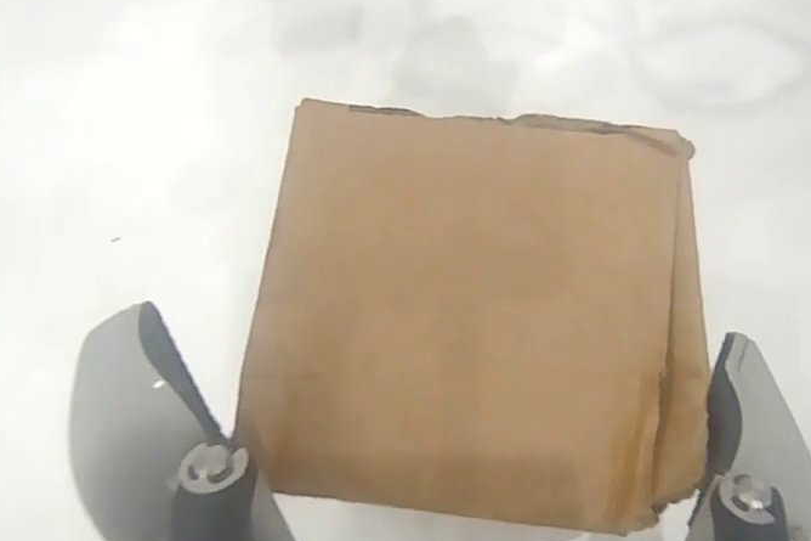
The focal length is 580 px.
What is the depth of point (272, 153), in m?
0.216
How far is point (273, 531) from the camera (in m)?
0.081
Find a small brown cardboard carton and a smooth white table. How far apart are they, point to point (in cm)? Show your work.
Small brown cardboard carton: pixel (475, 300), depth ≈ 10.8 cm
Smooth white table: pixel (35, 58), depth ≈ 23.4 cm
Difference in the image plane ≈ 21.8 cm
Depth difference = 23.4 - 10.8 = 12.6 cm
Distance = √(difference in the image plane² + depth difference²) = √(21.8² + 12.6²) = 25.2 cm
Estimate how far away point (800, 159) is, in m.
0.205
